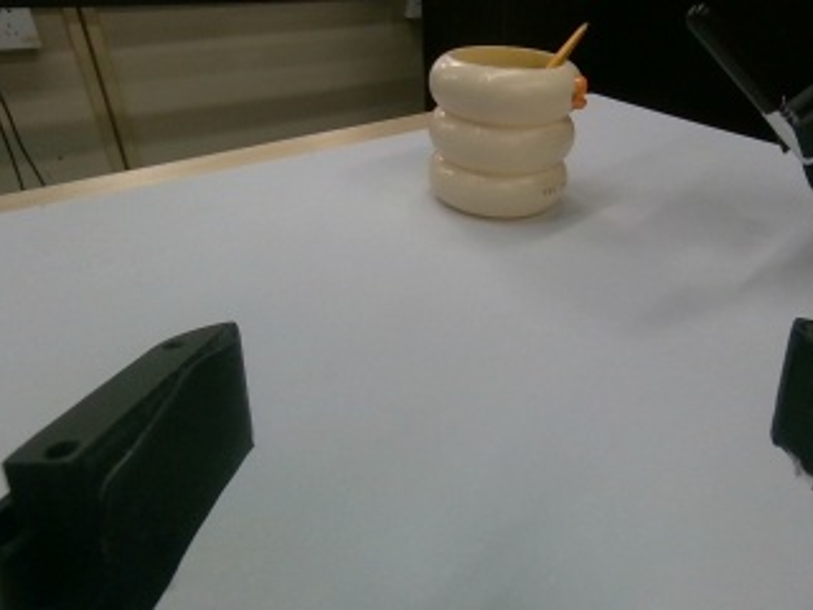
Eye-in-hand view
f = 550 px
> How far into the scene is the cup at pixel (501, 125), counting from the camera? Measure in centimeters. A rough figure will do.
about 35 cm
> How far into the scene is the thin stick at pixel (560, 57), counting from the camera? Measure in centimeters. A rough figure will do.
about 37 cm
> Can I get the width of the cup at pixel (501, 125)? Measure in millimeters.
about 95 mm
